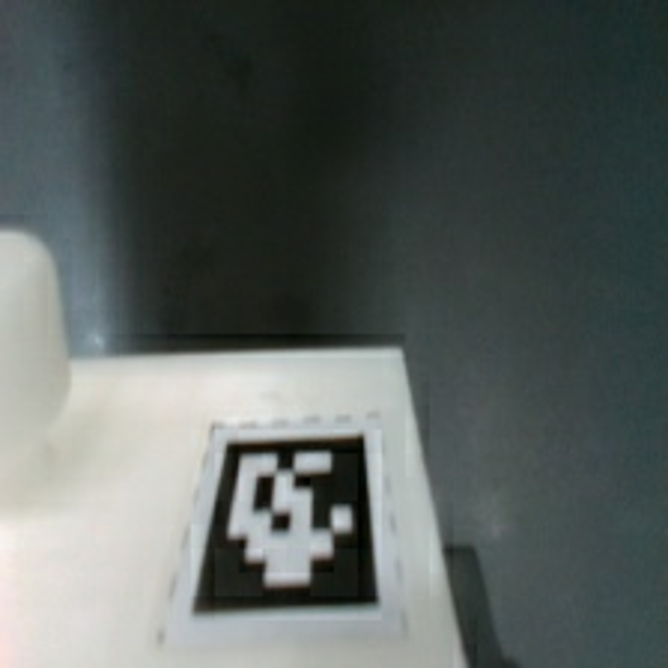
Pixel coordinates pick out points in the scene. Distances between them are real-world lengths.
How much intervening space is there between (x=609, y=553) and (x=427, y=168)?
9.2cm

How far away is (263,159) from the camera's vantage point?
12.4cm

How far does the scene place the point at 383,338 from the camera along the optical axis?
0.13 meters

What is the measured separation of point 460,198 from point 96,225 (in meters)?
0.10

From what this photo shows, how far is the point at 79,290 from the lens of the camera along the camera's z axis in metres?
0.13

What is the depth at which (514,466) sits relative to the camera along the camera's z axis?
0.14 meters

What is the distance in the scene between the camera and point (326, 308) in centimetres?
13.3

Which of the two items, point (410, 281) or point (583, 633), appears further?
point (583, 633)

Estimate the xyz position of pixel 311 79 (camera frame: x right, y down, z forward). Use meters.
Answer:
(-0.007, -0.036, 0.119)

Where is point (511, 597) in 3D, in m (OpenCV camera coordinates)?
(0.056, 0.049, 0.153)

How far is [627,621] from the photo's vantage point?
0.15 m

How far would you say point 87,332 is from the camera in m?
0.14

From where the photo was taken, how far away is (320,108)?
121 mm

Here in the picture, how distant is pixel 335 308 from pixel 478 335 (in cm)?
4.1

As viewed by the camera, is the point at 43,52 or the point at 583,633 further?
the point at 583,633

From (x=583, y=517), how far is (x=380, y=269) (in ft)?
0.26

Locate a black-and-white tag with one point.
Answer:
[290, 514]

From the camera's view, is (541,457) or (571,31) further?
(541,457)
